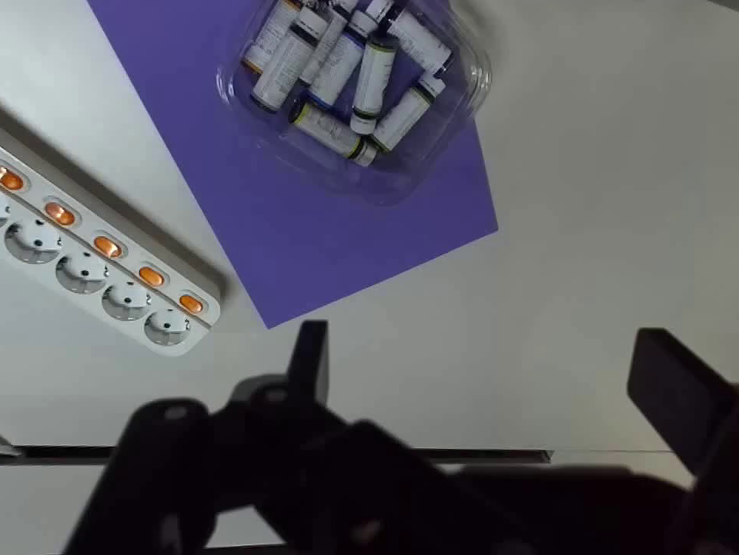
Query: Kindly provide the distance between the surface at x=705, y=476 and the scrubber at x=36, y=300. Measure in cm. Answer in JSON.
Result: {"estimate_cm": null}
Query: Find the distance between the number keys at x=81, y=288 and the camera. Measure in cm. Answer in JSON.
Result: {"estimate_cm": null}
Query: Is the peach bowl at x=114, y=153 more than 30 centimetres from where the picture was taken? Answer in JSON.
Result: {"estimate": null}
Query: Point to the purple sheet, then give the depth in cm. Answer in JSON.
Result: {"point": [313, 247], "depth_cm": 54.3}
